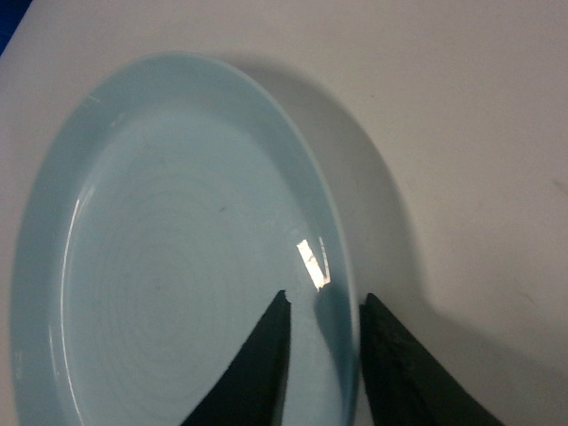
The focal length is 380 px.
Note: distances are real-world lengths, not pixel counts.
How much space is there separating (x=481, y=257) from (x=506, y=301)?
0.012 metres

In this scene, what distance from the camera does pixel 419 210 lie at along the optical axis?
0.101 meters

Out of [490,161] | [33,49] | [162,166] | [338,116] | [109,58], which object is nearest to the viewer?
[490,161]

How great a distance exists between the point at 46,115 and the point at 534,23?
25.2cm

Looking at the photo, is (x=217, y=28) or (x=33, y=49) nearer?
(x=217, y=28)

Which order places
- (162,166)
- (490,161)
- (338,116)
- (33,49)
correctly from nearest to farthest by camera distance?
(490,161) < (338,116) < (162,166) < (33,49)

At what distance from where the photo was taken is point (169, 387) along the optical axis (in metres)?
0.140

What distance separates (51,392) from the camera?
0.181 metres

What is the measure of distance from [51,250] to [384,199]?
169 millimetres

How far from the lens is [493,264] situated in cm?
9.0

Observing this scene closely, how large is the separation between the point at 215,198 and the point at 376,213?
5.8 cm

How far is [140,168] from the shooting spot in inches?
6.33

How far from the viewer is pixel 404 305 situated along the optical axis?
101 millimetres

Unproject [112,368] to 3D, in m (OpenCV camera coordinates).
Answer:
(-0.073, 0.067, 0.161)

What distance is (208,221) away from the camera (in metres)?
0.136

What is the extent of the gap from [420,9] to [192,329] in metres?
0.126

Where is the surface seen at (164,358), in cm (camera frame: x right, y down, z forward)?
(-4.5, 5.5, 14.2)

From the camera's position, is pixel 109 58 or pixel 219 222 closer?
pixel 219 222

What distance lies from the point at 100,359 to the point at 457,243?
15.5 centimetres

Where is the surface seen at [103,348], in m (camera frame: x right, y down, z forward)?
(-0.079, 0.059, 0.166)

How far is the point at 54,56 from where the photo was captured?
0.238 meters

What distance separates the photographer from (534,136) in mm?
88

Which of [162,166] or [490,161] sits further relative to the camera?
[162,166]
